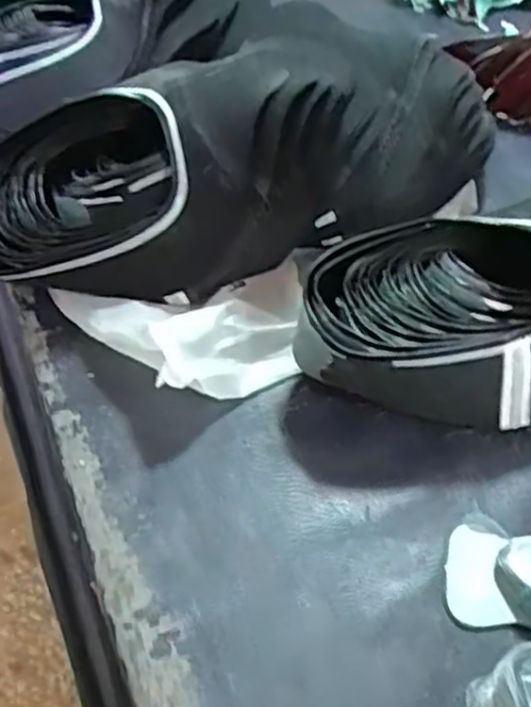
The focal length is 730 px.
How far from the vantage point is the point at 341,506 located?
0.429 m

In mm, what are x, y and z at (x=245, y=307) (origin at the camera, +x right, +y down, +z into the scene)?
(-13, -31, 496)

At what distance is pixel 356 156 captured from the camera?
0.489 metres

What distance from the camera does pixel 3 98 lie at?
648 millimetres

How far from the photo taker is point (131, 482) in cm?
43.4

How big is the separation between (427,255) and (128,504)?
0.795 feet

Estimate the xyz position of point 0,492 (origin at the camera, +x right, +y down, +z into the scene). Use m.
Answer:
(-0.468, 0.247, 1.298)

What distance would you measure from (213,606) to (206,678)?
37mm

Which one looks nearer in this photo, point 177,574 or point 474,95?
point 177,574

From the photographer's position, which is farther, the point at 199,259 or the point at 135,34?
the point at 135,34

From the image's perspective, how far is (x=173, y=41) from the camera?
66.5cm

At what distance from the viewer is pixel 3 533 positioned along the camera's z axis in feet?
4.084

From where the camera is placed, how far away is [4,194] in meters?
0.520

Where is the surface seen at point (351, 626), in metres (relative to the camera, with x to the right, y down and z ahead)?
(0.045, 0.144, 0.379)

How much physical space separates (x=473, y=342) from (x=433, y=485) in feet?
0.299

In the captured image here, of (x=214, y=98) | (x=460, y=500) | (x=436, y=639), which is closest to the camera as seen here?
(x=436, y=639)

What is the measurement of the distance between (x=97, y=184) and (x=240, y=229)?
4.24 inches

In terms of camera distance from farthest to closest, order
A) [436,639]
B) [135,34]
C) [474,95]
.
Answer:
[135,34], [474,95], [436,639]

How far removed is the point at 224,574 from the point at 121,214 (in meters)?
0.248

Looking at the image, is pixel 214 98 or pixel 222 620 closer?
pixel 222 620

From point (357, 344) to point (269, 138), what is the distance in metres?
0.142

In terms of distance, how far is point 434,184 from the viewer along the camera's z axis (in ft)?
1.829

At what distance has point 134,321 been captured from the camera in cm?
47.1
